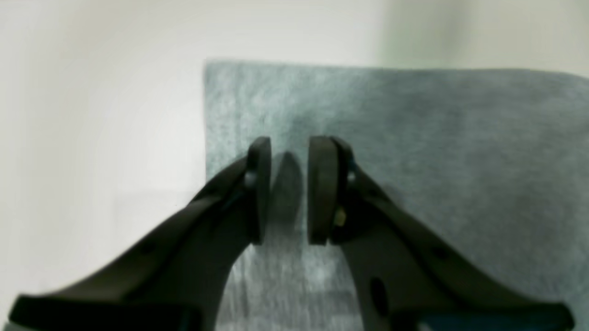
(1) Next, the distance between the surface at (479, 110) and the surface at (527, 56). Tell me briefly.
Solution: Close to 2.5 in.
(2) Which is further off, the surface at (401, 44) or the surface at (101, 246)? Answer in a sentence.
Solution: The surface at (401, 44) is further away.
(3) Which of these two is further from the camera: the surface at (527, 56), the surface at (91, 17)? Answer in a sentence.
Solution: The surface at (527, 56) is the farther one.
